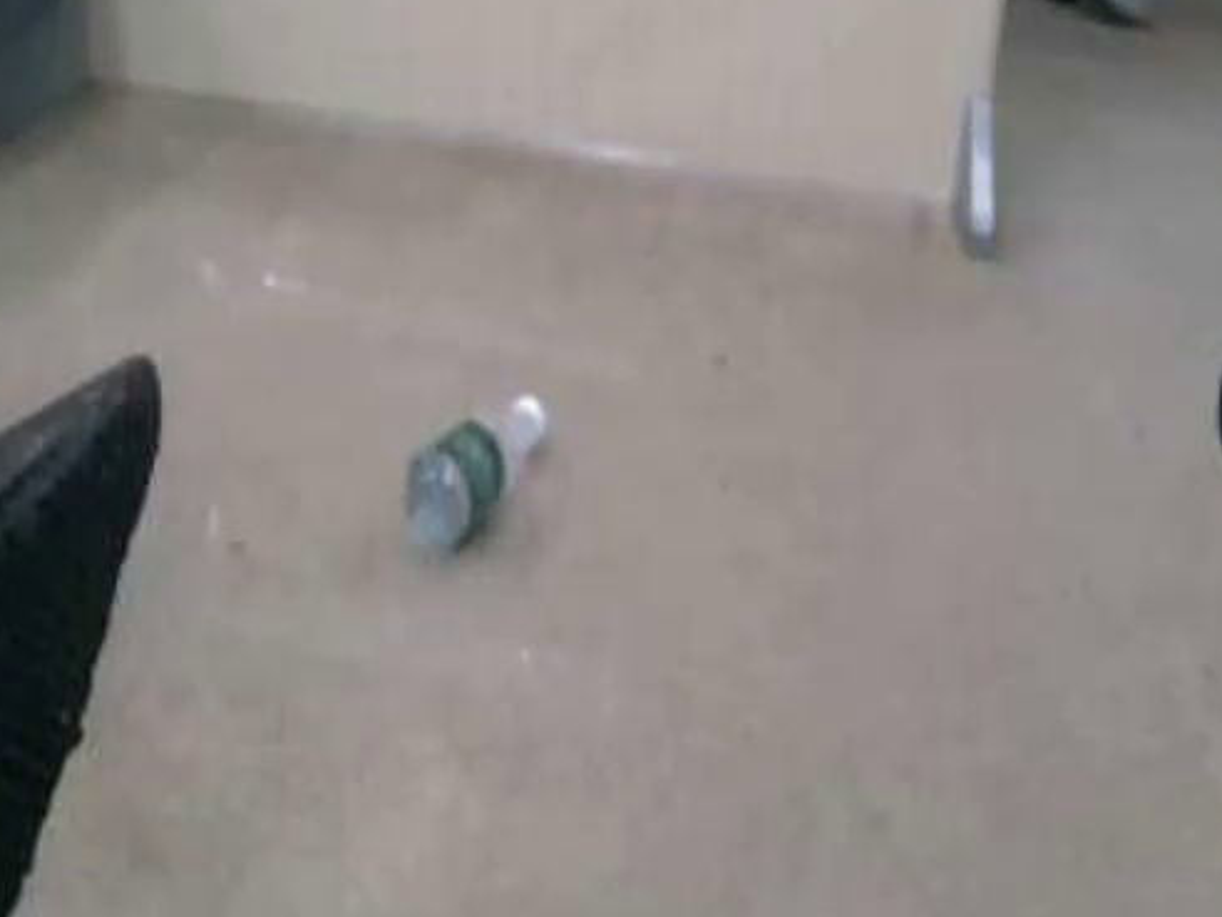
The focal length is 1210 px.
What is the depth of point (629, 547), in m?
0.96
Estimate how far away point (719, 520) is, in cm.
99.3
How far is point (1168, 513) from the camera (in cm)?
103.8
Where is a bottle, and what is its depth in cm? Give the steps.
Pixel: (468, 468)
Endpoints: (431, 442), (509, 492)
Apparent span = sqrt((509 - 431)^2 + (492 - 442)^2) = 93 px
Physical span ≈ 7.6 cm
Depth = focal length * physical span / apparent span = 1210 * 7.6 / 93 = 98.9 cm
